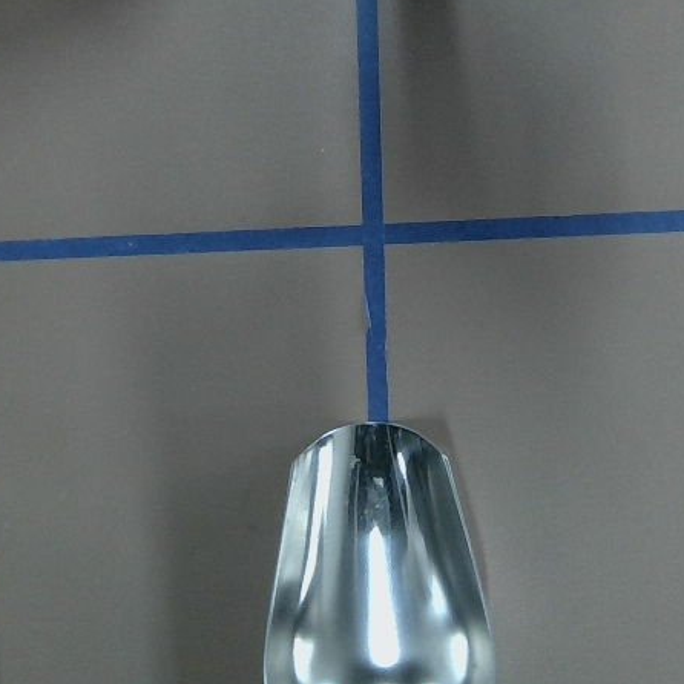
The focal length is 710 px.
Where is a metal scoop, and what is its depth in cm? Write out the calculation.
Pixel: (378, 577)
Opposite edges: (278, 559), (474, 559)
Apparent size = 474 - 278 = 196 px
Actual size: about 9.0 cm
Distance from the camera = focal length * actual size / apparent size = 710 * 9.0 / 196 = 32.6 cm
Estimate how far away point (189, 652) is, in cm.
35.0
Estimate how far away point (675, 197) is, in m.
0.332
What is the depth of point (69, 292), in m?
0.353
